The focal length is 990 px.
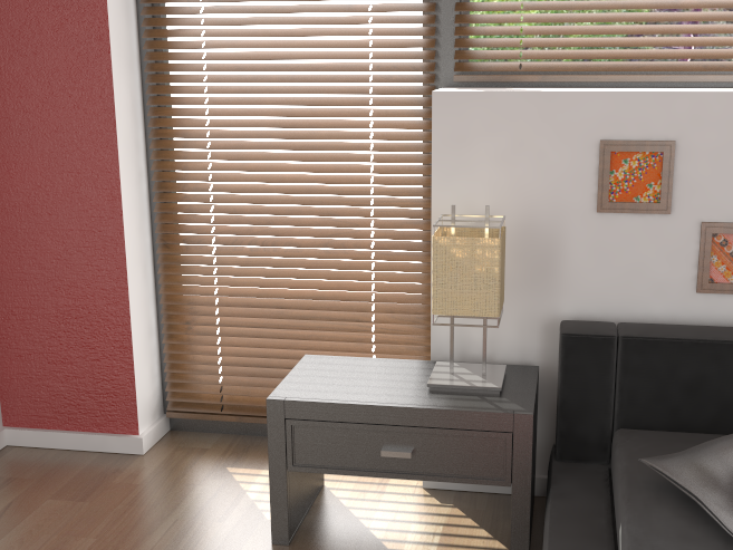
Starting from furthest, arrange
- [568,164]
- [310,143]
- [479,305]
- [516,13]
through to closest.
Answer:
[310,143] → [516,13] → [568,164] → [479,305]

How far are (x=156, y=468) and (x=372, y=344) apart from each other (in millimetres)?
809

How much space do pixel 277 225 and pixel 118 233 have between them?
1.65ft

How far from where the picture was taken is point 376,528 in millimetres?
2782

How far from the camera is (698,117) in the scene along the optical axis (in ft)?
8.72

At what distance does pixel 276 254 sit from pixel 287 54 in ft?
2.11

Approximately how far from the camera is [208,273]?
10.9ft

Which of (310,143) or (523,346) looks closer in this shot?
(523,346)

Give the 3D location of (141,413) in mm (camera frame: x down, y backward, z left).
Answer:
(466, -3338, 758)

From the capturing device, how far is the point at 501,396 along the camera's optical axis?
2601 mm

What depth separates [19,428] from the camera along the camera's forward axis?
11.2 ft

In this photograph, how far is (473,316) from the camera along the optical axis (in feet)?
8.50

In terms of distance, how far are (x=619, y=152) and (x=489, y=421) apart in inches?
32.9

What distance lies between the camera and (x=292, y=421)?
2605 mm

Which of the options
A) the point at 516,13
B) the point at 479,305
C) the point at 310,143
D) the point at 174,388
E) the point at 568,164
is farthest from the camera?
the point at 174,388

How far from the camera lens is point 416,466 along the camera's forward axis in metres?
2.57

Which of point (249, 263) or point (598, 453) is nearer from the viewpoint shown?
point (598, 453)

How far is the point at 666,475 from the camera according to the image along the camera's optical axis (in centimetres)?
225

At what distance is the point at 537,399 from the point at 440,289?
460 millimetres

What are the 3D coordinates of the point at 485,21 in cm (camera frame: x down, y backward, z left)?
(-76, -297, -36)

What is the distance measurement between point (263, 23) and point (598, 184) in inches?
45.7

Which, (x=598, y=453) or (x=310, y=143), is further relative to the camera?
(x=310, y=143)

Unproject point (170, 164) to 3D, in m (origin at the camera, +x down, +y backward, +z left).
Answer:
(-0.36, -3.29, 0.65)
